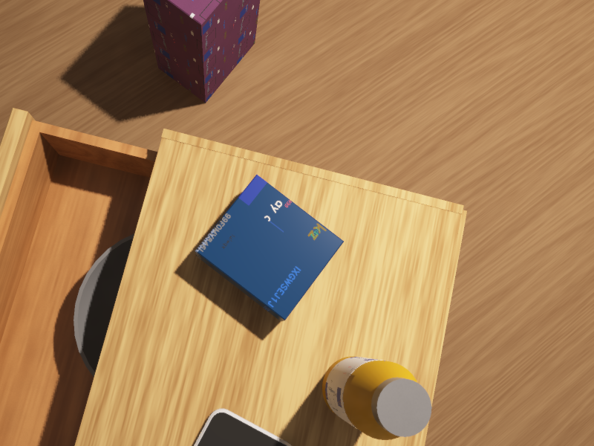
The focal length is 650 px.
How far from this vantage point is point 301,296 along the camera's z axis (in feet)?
1.495

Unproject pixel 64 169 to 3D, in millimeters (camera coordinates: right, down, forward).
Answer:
(-205, -47, 572)

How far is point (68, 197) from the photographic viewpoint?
56.8 cm

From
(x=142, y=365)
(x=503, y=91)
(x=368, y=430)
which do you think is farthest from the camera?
(x=503, y=91)

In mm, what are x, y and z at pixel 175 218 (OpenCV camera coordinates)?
(-91, -3, 486)

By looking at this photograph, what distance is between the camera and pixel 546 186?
73.5 centimetres

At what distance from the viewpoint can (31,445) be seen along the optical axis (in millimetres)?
530

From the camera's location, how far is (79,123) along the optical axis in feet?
2.245

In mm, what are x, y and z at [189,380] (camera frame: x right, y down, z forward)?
(-77, 113, 467)

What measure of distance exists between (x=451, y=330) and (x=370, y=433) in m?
0.339

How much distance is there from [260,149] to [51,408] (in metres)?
0.330

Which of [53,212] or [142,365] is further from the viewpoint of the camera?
[53,212]

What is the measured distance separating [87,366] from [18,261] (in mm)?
109

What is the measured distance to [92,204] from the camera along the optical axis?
0.569 m

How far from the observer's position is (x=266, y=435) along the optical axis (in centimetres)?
45.9

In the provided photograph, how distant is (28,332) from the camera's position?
0.545 metres

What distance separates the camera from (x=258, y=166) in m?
0.500

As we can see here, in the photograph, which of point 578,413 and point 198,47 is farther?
point 578,413

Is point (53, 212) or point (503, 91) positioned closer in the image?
point (53, 212)

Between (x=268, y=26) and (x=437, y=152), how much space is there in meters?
0.237

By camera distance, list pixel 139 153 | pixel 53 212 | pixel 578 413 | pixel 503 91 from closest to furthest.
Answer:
1. pixel 139 153
2. pixel 53 212
3. pixel 578 413
4. pixel 503 91

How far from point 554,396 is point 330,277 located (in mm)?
352

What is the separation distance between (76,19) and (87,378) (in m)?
0.390
